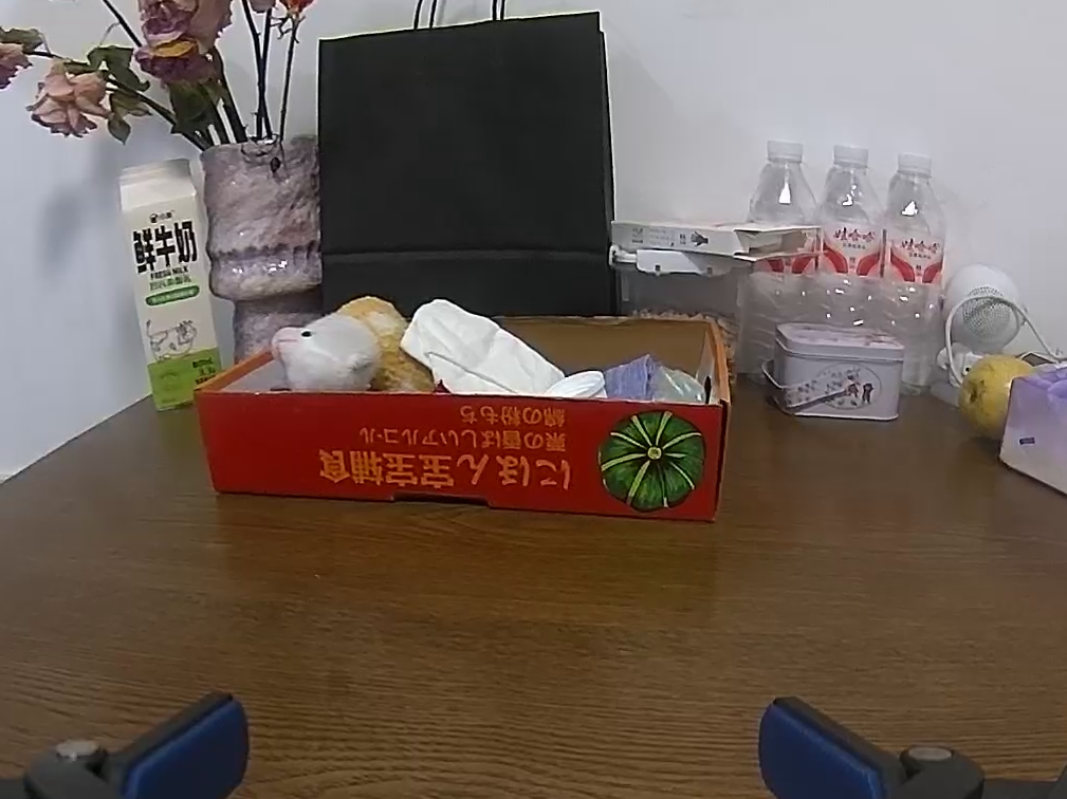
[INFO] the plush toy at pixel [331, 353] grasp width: 6.7 centimeters
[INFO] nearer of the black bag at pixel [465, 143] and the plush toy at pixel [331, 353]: the plush toy
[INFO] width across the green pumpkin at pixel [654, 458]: 6.0 centimeters
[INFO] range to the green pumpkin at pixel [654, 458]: 42.7 centimeters
